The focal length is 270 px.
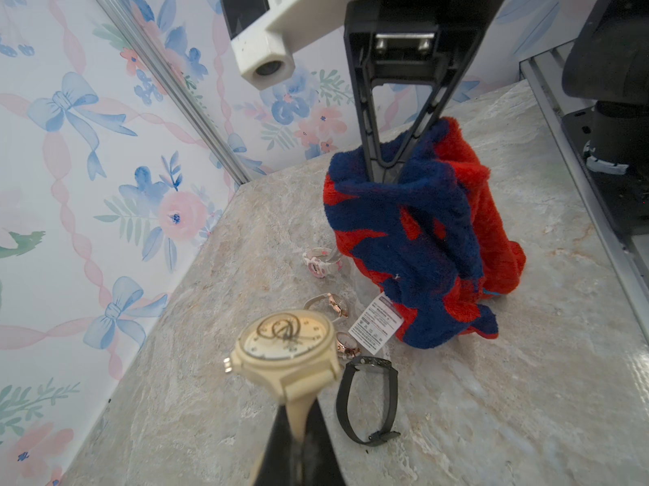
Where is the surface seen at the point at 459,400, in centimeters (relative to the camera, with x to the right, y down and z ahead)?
(11.6, 12.9, 24.7)

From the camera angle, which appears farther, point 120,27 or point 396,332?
point 120,27

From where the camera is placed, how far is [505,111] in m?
0.461

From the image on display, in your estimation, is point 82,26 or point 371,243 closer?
point 371,243

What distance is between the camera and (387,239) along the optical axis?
0.181 m

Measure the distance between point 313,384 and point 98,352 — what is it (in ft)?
2.081

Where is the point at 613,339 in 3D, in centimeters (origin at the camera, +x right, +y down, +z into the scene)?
(22.3, 7.0, 23.3)

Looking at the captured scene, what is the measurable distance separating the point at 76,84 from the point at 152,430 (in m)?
0.628

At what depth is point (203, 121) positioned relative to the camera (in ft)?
2.385

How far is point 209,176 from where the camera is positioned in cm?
75.5

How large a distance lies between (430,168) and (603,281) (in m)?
0.231

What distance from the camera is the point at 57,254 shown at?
0.456 metres

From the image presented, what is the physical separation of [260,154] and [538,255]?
26.81 inches

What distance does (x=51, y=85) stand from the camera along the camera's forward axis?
47.7 cm

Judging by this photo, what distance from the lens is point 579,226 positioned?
0.299 meters

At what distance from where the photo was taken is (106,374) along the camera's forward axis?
0.493m

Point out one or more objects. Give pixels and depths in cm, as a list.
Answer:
- black watch [369,399]: 27.7 cm
- pink-white watch [321,260]: 43.4 cm
